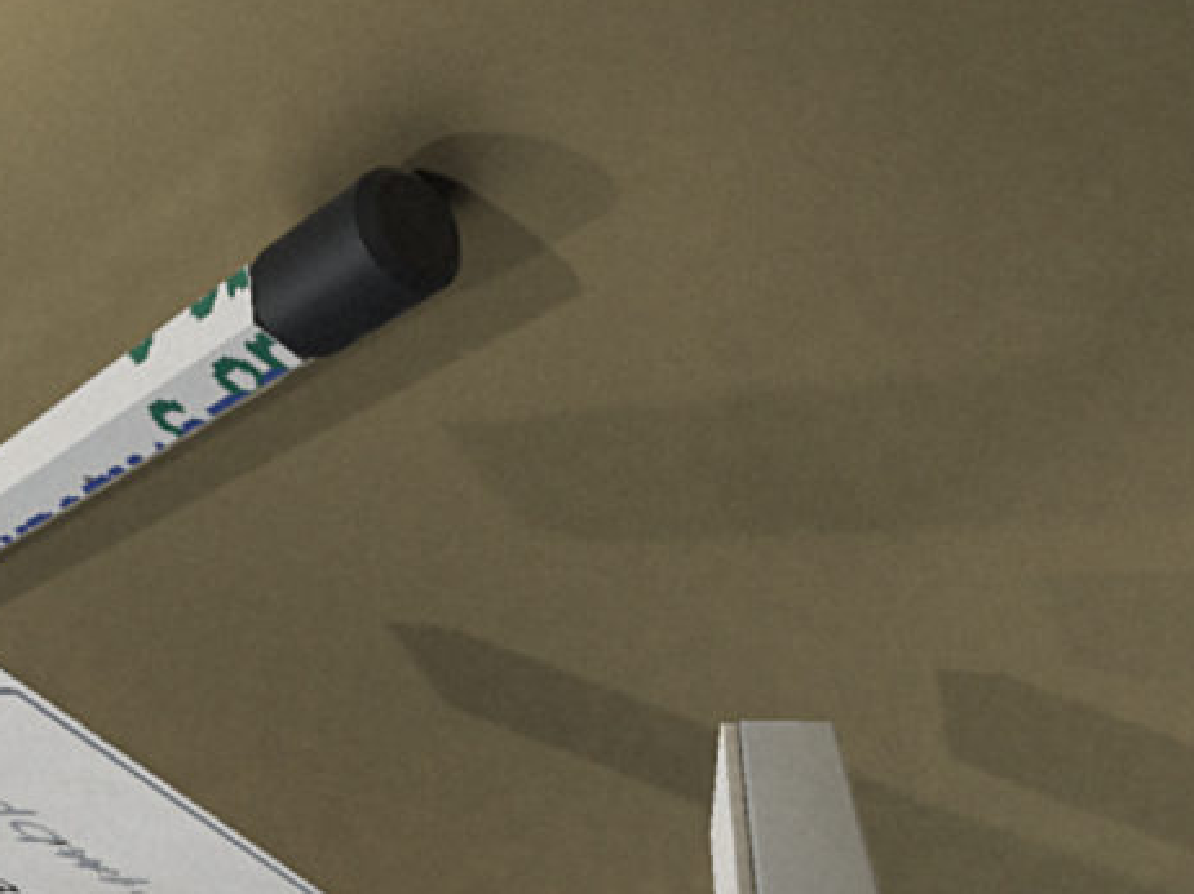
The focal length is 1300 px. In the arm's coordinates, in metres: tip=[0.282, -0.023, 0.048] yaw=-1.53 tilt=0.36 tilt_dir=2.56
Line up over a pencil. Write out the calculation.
Pencil: at (153, 396)
Where the gripper would land: (429, 540)
Error right in the picture ≈ -0.017 m
Error up in the picture ≈ 0.026 m
Picture right, in the arm's axes = (cos(yaw), sin(yaw)) = (cos(-1.53), sin(-1.53)) = (0.041, -0.999)
Picture up, in the arm's axes = (-sin(yaw), cos(yaw)) = (0.999, 0.041)
Move = error right × picture right + error up × picture up = -0.017 × (0.041, -0.999) + 0.026 × (0.999, 0.041) = (0.025, 0.018) m
Target = tip + move = (0.282, -0.023) + (0.025, 0.018) = (0.307, -0.005) m
Length of the move = √(0.025² + 0.018²) = 0.031 m
Lined up to begin with (within 0.02 m)? 0.031 ≥ 0.02, so no
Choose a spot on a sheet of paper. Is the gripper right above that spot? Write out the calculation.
Sheet of paper: at (55, 877)
Where the gripper would land: (429, 540)
Error right in the picture ≈ -0.092 m
Error up in the picture ≈ -0.148 m
Picture right, in the arm's axes = (cos(yaw), sin(yaw)) = (cos(-1.53), sin(-1.53)) = (0.041, -0.999)
Picture up, in the arm's axes = (-sin(yaw), cos(yaw)) = (0.999, 0.041)
Move = error right × picture right + error up × picture up = -0.092 × (0.041, -0.999) + (-0.148) × (0.999, 0.041) = (-0.152, 0.086) m
Target = tip + move = (0.282, -0.023) + (-0.152, 0.086) = (0.130, 0.063) m
Length of the move = √((-0.152)² + 0.086²) = 0.175 m
Lined up (within 0.02 m)? 0.175 ≥ 0.02, so no
